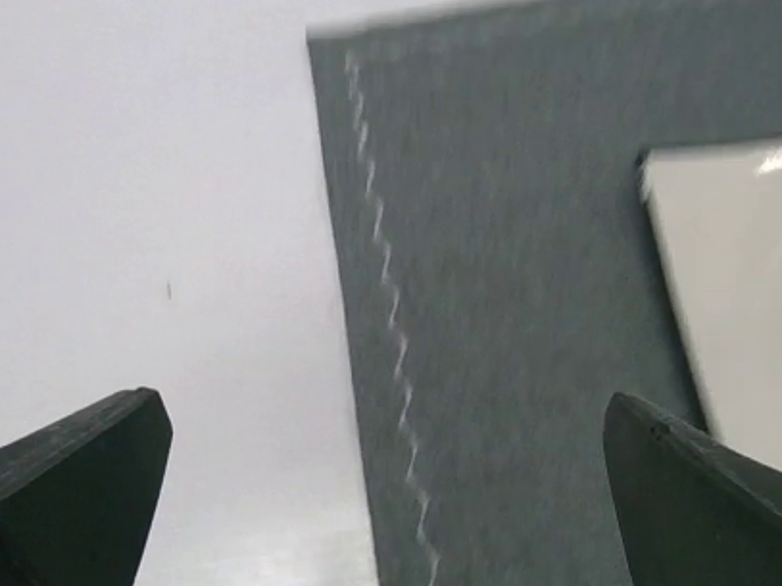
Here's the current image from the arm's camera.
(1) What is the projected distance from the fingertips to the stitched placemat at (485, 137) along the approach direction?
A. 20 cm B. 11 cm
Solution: A.
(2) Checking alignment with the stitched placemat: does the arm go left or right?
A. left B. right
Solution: B.
